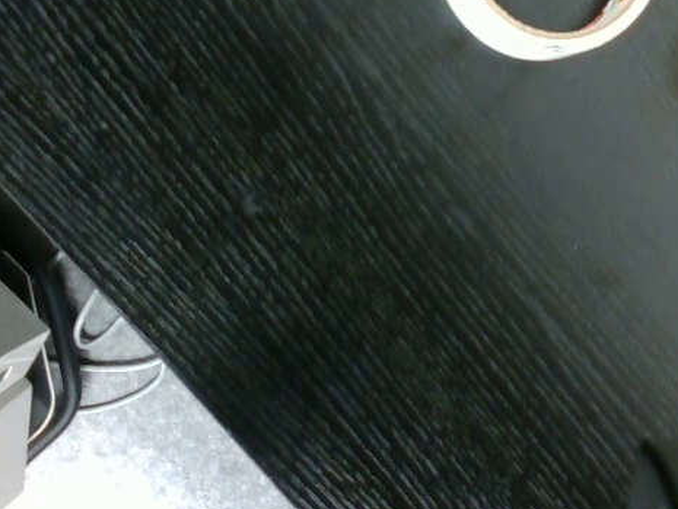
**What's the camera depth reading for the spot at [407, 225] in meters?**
Approx. 0.370 meters.

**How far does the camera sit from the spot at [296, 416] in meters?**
Approx. 0.367 meters.

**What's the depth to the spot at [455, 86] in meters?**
Approx. 0.373 meters.

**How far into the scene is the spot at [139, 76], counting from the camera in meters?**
Approx. 0.339 meters.

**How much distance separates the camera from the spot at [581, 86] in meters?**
Approx. 0.390 meters.

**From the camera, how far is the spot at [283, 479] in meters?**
Approx. 0.371 meters.

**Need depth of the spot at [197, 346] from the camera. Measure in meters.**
Approx. 0.353 meters.

